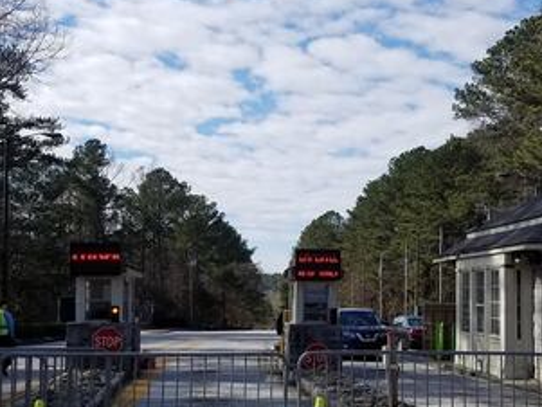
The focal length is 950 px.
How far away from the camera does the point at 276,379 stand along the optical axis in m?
18.1

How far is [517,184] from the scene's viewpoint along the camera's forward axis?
193ft

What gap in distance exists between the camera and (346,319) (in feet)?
109

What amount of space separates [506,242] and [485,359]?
308 cm

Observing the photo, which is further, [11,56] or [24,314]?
[24,314]

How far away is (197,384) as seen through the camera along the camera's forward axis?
14718 mm

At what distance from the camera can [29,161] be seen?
210 ft

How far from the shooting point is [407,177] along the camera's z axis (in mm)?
79277

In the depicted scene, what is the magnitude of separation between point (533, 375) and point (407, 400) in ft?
24.3

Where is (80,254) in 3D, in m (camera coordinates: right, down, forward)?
(-4.77, 1.31, 24.26)

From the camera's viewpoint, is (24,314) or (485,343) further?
(24,314)

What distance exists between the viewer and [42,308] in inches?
2720

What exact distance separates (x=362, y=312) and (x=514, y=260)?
42.6ft

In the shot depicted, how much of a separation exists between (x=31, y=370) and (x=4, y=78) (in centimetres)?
4285

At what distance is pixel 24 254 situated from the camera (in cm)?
6466

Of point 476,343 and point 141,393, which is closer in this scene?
point 141,393

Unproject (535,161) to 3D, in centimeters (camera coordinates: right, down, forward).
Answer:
(1292, -207, 4600)

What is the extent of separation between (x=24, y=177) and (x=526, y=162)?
121ft

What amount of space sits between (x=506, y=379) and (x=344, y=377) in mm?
8098

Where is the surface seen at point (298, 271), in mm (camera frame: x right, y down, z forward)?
(740, 1843, 25881)

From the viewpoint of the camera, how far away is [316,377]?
12885mm

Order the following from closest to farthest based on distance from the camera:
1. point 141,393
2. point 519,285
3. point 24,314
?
point 141,393, point 519,285, point 24,314

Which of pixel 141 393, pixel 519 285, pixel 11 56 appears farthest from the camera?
pixel 11 56
